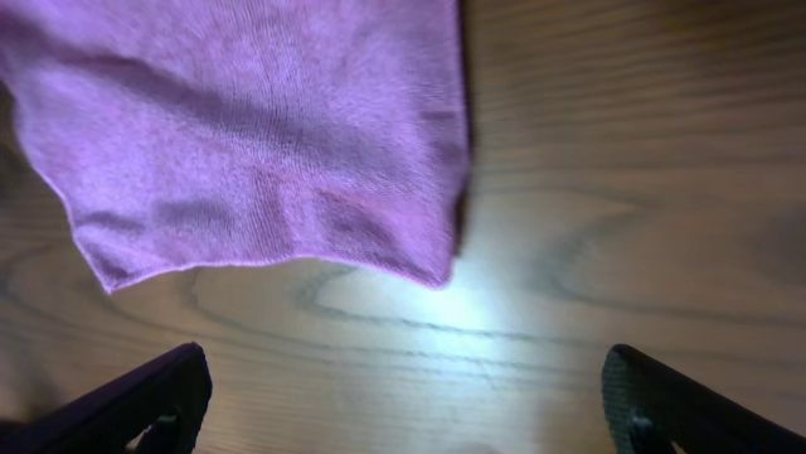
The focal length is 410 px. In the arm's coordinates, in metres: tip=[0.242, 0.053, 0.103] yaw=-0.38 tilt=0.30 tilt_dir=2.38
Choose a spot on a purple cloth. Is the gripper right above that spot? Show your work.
Purple cloth: at (242, 128)
Where the gripper would land: (467, 225)
Gap right in the image ~ -0.112 m
Gap up in the image ~ 0.045 m
Image right, in the arm's axes = (cos(yaw), sin(yaw)) = (cos(-0.38), sin(-0.38)) = (0.929, -0.371)
Image up, in the arm's axes = (-sin(yaw), cos(yaw)) = (0.371, 0.929)
Move = gap right * image right + gap up * image up = -0.112 * (0.929, -0.371) + 0.045 * (0.371, 0.929) = (-0.087, 0.083) m
New position = tip + move = (0.242, 0.053) + (-0.087, 0.083) = (0.155, 0.136) m
Distance to move = sqrt((-0.087)**2 + 0.083**2) = 0.120 m
Lined up (within 0.02 m)? 0.120 >= 0.02, so no
